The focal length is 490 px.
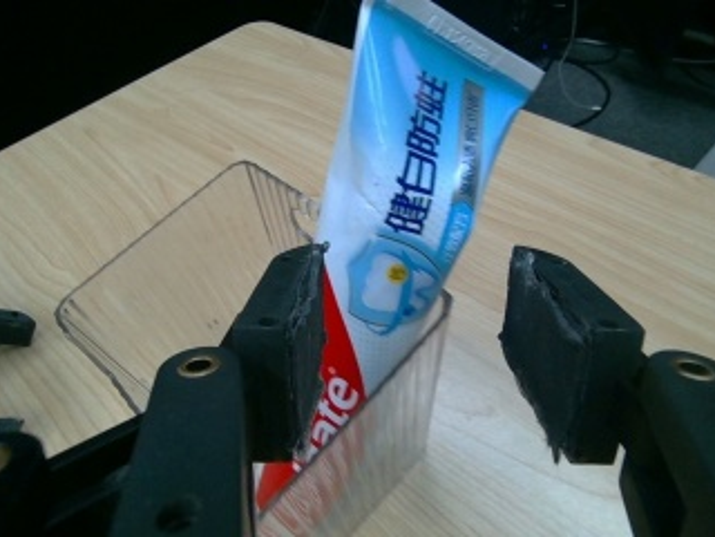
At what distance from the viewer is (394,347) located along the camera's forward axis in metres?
0.140

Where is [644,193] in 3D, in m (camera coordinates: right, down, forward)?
(0.193, -0.050, 0.317)

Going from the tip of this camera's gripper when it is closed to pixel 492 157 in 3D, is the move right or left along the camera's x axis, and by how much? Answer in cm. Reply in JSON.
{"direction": "right", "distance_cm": 2.4}

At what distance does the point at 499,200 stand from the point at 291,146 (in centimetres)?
17.0

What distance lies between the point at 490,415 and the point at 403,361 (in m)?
0.123

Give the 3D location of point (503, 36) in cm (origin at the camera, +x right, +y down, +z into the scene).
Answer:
(44.5, -70.3, 145.3)

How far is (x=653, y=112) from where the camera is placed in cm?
136.1

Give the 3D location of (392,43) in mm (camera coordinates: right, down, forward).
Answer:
(9, -56, 121)

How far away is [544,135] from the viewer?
36.7cm

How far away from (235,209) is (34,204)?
263 mm

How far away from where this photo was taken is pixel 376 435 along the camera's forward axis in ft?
0.500

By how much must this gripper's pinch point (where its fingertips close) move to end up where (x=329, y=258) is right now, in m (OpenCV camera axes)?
(-0.021, -0.009, 0.027)

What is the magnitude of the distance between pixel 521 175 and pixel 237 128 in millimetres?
235

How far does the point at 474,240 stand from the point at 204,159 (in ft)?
0.731

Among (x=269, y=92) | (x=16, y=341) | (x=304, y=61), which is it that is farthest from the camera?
(x=304, y=61)

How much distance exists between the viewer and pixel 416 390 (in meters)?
0.161

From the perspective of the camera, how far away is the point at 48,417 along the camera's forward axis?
0.265m

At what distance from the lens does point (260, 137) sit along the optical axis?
401 mm

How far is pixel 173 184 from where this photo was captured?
374mm

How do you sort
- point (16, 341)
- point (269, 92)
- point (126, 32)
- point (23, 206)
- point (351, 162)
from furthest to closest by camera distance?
point (126, 32)
point (269, 92)
point (23, 206)
point (16, 341)
point (351, 162)

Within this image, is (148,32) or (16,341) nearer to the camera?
(16,341)

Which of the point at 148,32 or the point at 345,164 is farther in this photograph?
the point at 148,32

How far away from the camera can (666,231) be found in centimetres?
29.5

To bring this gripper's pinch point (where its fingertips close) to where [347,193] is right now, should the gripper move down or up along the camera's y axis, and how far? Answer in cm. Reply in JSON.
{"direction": "up", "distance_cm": 2.7}

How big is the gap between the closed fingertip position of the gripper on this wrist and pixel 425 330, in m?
0.033

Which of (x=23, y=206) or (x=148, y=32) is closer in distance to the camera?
(x=23, y=206)

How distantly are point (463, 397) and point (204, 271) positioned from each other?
139mm
